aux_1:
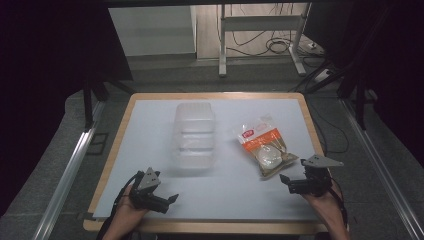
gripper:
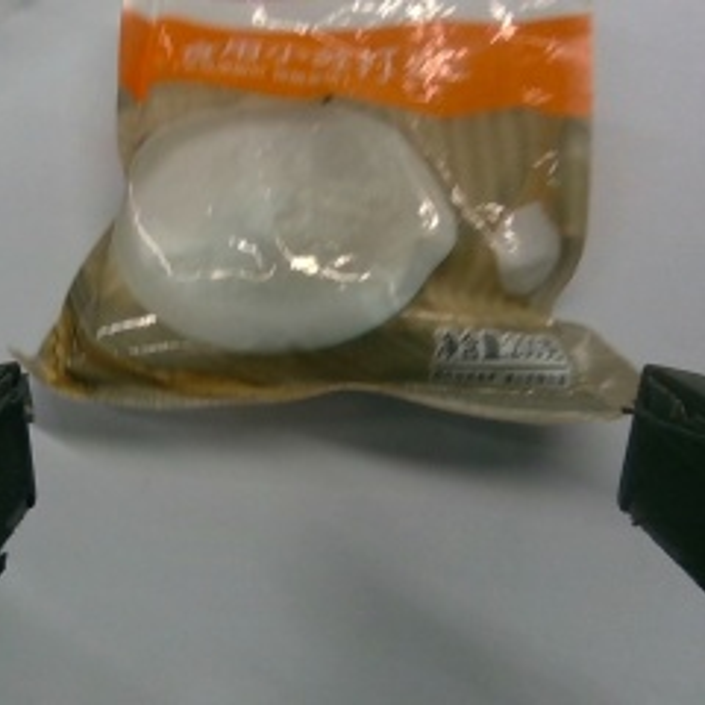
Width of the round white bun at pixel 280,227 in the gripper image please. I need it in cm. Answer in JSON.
{"estimate_cm": 8.8}

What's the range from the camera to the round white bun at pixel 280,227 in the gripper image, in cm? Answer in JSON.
{"estimate_cm": 16.0}

